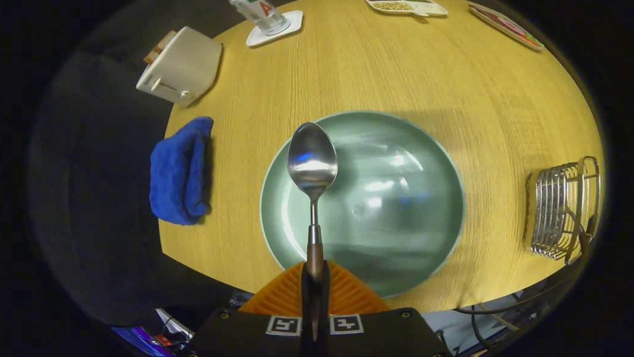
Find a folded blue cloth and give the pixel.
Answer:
[179,169]

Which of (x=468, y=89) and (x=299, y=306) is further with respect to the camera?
(x=468, y=89)

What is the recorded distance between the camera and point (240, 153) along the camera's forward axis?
26.1 centimetres

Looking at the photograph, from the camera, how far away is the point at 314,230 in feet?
0.438

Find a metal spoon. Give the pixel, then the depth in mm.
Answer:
(311, 163), 144 mm

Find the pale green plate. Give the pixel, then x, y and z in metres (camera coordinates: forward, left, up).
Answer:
[410, 141], at (0.167, -0.088, 0.040)

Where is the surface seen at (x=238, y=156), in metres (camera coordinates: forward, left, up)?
(0.261, 0.112, 0.036)

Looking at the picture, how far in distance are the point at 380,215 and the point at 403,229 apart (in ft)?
0.090

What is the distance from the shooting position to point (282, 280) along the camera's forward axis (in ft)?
0.355

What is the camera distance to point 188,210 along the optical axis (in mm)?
237

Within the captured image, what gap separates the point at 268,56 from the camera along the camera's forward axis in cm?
28.1

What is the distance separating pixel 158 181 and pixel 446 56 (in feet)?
1.535

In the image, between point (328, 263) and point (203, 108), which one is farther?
point (203, 108)

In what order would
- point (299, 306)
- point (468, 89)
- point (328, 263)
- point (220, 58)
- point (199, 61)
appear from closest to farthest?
point (299, 306) → point (328, 263) → point (468, 89) → point (199, 61) → point (220, 58)

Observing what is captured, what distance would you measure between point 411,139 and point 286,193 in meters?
0.145

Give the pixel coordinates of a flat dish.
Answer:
[506, 25]

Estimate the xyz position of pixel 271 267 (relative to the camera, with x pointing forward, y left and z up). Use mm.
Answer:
(220, 59, -130)

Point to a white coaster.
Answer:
(293, 23)

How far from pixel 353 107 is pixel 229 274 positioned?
322 millimetres

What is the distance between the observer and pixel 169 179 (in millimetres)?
212

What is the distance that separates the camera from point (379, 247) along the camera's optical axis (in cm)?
17.2

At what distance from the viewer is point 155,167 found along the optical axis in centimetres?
23.0

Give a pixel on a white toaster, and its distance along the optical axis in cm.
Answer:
(183, 67), 23.0 cm
